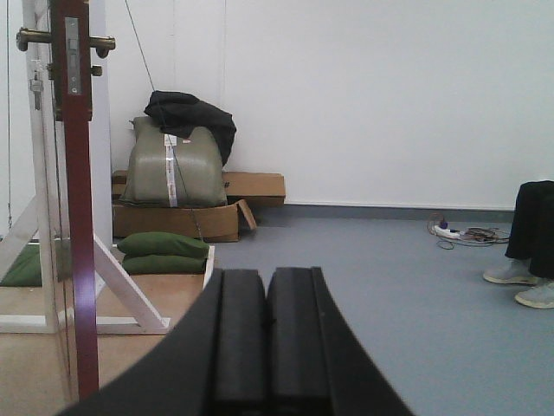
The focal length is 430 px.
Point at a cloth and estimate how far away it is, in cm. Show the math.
Pixel: (177, 112)
Edges: (150, 97), (232, 142)
Size in pixels = √((232 - 150)² + (142 - 97)²) = 94 px
Physical size ≈ 60.5 cm
Depth = focal length · physical size / size in pixels = 430 · 60.5 / 94 = 276.8 cm
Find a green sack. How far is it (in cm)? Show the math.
Pixel: (154, 242)
Edges: (119, 242), (209, 246)
Size in pixels = √((209 - 119)² + (246 - 242)²) = 90 px
Physical size ≈ 45.3 cm
Depth = focal length · physical size / size in pixels = 430 · 45.3 / 90 = 216.4 cm
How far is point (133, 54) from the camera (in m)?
2.952
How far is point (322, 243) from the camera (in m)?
2.782
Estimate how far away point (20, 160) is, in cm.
208.6
